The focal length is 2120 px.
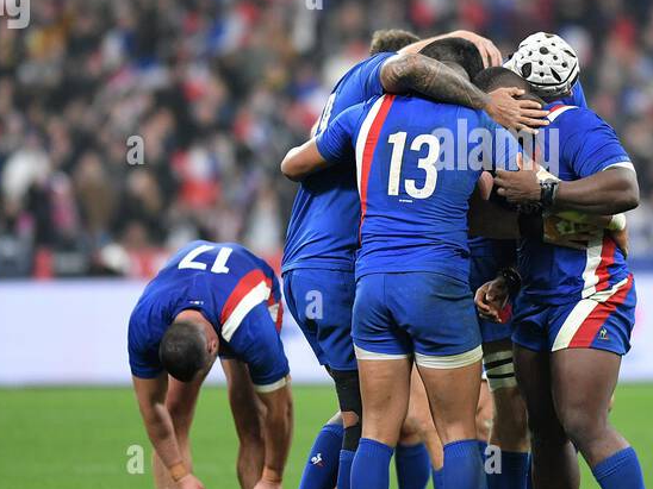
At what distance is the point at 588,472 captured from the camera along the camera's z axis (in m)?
16.6

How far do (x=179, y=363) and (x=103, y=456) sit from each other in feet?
22.7

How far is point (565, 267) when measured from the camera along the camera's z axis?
9076 mm

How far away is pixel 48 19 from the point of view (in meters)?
28.3

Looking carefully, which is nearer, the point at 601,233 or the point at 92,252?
the point at 601,233

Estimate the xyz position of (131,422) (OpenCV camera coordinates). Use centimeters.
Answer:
(-172, 158, 1905)

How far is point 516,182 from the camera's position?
872 cm

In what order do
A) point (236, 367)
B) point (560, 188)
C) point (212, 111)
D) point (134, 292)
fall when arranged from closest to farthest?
point (560, 188), point (236, 367), point (134, 292), point (212, 111)

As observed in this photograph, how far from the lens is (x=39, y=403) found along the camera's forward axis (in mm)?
20924

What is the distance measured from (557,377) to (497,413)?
1.97ft

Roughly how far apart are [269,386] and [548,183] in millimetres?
2038

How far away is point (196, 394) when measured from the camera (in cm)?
1085

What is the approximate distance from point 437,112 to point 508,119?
0.31 meters

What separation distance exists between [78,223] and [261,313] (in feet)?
48.8

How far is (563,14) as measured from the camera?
28056mm

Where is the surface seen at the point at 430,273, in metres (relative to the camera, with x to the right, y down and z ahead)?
(0.43, 0.12, 8.70)

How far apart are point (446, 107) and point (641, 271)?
47.0ft

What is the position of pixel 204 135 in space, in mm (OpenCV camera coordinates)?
(-1513, -1364, 26573)

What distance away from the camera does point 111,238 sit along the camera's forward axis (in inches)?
963

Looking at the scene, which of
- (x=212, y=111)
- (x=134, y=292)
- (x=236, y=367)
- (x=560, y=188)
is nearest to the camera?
(x=560, y=188)

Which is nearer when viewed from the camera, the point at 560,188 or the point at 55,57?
the point at 560,188

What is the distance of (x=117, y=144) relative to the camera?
25.7 metres
